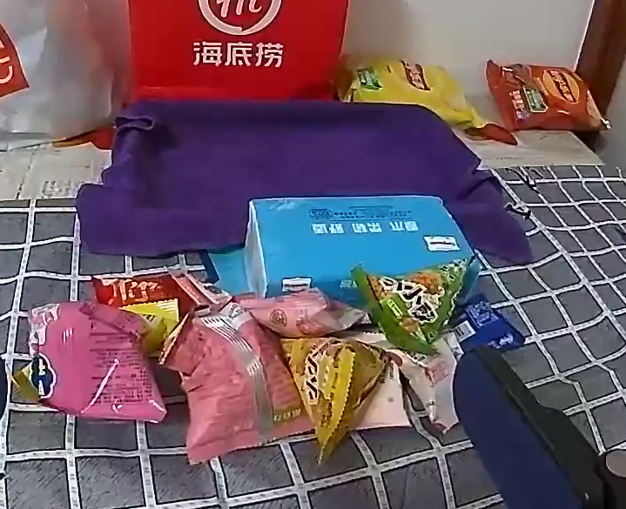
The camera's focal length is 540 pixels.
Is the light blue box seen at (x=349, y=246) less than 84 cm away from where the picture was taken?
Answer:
yes
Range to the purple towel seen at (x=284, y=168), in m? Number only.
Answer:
0.524
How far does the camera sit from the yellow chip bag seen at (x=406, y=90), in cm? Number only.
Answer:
62.7
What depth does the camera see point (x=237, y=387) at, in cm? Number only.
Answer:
28.6
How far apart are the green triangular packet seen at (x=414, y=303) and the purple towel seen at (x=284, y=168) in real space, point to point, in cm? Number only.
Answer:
25.0
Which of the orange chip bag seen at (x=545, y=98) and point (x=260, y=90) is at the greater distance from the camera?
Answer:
orange chip bag seen at (x=545, y=98)
